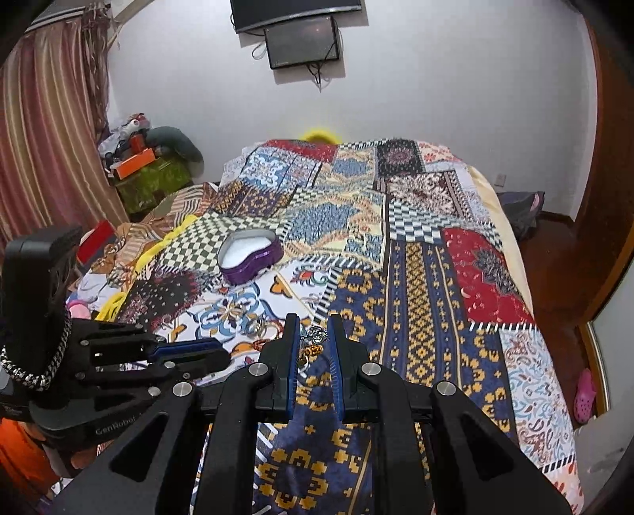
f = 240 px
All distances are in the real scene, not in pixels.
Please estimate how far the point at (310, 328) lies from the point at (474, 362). Looks like 6.3 inches.
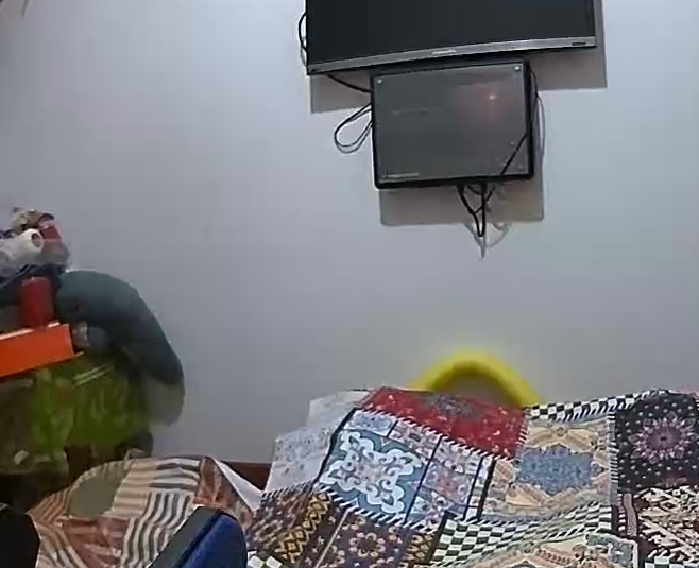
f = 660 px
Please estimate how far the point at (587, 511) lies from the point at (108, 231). Looks like 69.0 inches.
